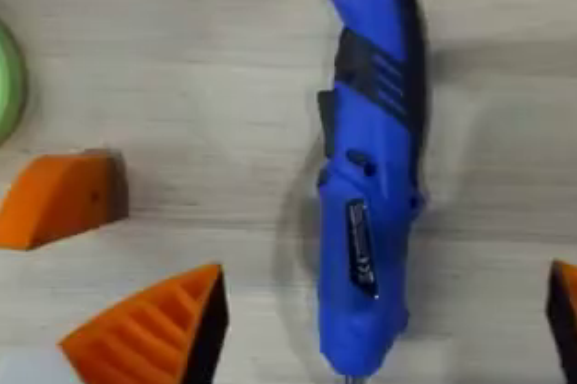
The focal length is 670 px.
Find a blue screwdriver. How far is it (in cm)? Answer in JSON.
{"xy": [373, 103], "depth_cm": 33.1}
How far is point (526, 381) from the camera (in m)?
0.392
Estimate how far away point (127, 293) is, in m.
0.389
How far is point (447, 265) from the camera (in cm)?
38.2
